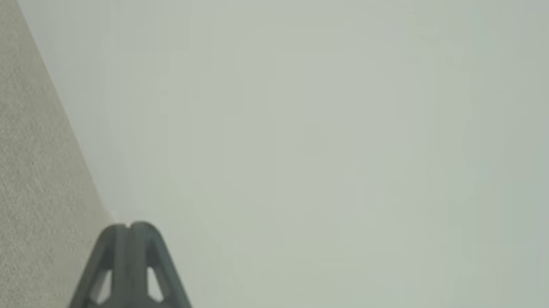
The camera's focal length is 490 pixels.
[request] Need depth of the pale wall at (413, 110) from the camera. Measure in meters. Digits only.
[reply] 0.710
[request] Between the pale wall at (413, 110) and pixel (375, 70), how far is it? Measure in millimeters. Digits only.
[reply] 83
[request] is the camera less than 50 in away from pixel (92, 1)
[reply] Yes
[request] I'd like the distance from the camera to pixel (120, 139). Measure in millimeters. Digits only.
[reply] 650
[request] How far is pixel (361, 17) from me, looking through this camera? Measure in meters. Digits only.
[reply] 0.633
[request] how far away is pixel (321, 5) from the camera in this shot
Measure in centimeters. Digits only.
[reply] 61.5
